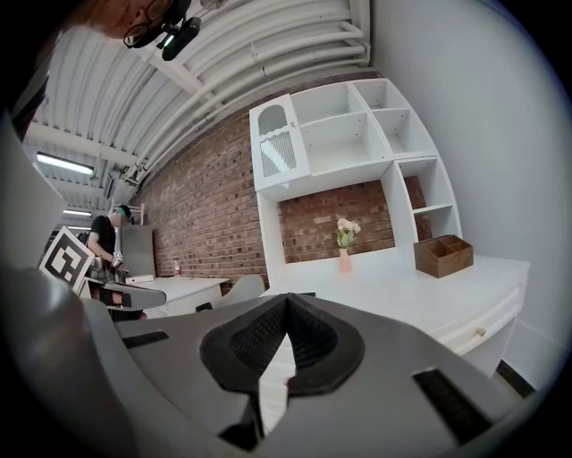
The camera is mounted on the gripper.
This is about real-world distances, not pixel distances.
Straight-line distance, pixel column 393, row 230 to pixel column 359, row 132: 64.8 centimeters.
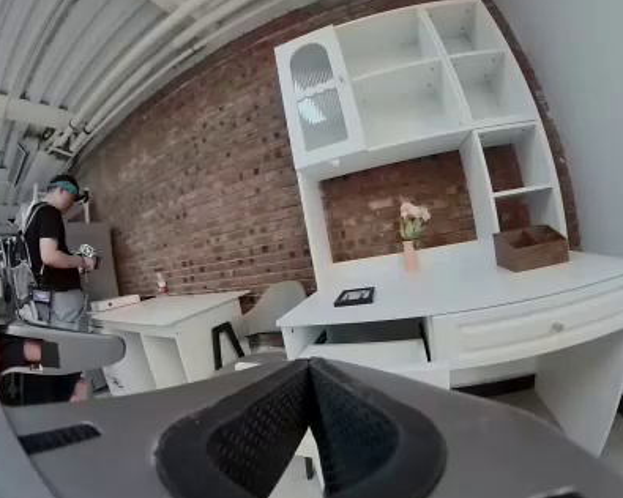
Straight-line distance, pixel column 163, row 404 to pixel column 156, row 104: 248.2 centimeters.
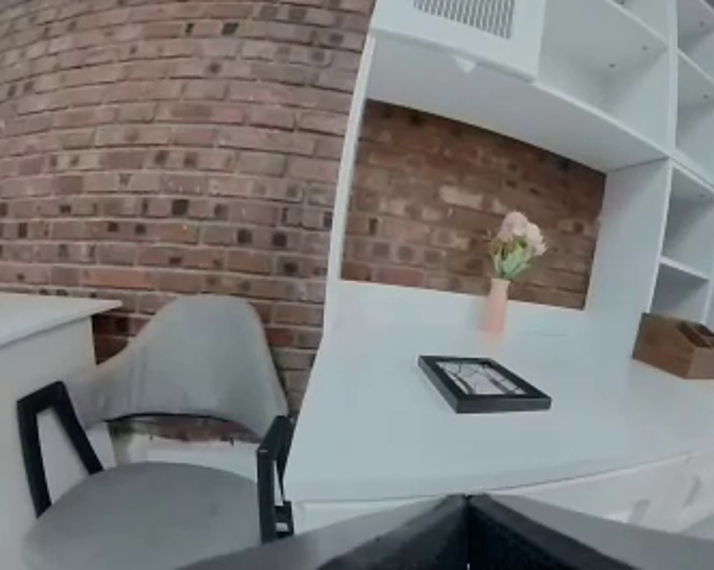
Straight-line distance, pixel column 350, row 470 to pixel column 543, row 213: 90.9 centimeters.
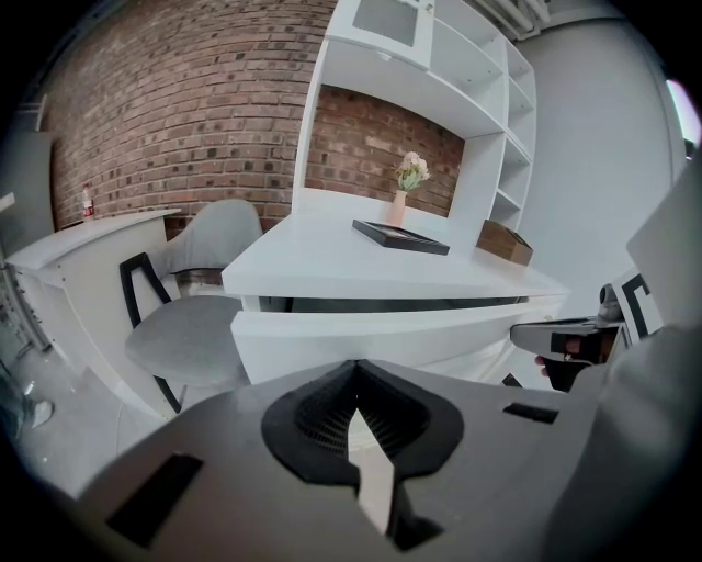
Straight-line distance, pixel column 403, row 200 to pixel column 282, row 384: 69.3 centimeters.
